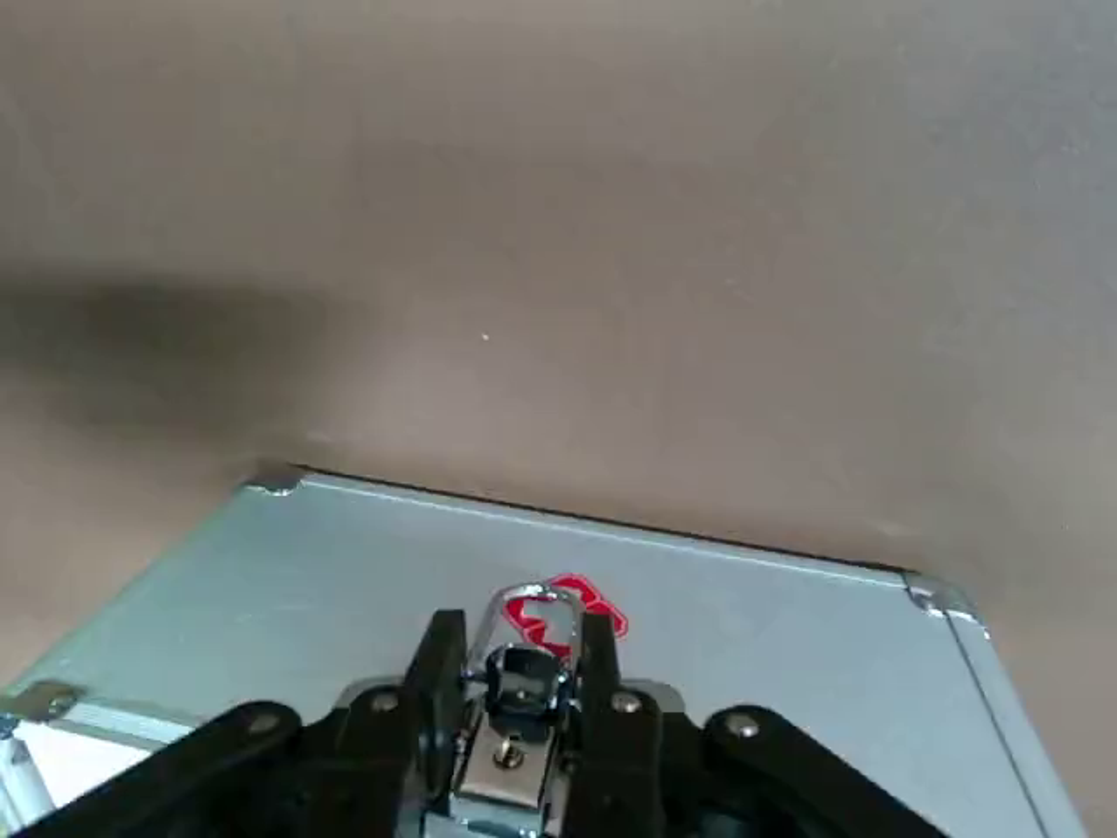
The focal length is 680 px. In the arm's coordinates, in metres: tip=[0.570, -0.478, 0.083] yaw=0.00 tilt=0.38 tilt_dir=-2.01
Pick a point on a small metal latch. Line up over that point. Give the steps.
Small metal latch: pixel (513, 690)
Spot straight below the gripper: (525, 648)
Gap right in the picture ≈ 0.001 m
Gap up in the picture ≈ 0.003 m
Picture right, in the arm's axes = (cos(yaw), sin(yaw)) = (cos(0.00), sin(0.00)) = (1.000, 0.000)
Picture up, in the arm's axes = (-sin(yaw), cos(yaw)) = (0.000, 1.000)
Move = gap right × picture right + gap up × picture up = 0.001 × (1.000, 0.000) + 0.003 × (0.000, 1.000) = (0.001, 0.003) m
Target = tip + move = (0.570, -0.478) + (0.001, 0.003) = (0.571, -0.475) m
Distance to move = √(0.001² + 0.003²) = 0.003 m
Lined up already (within 0.02 m)? 0.003 < 0.02, so yes
